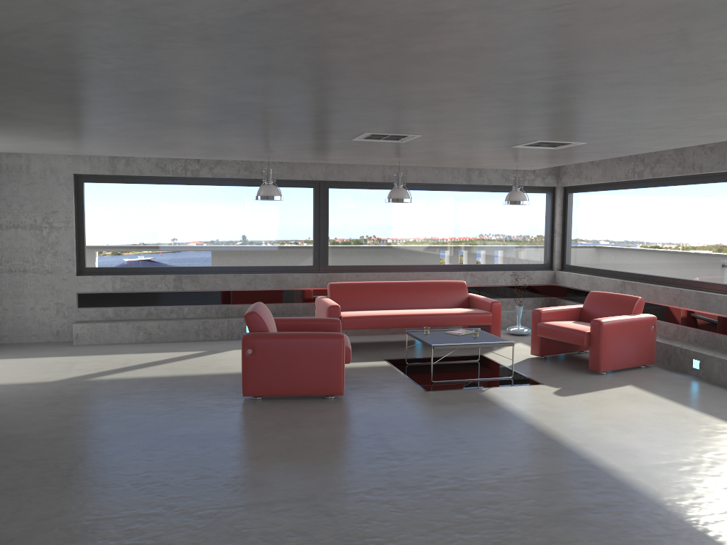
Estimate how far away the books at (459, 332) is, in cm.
793.9
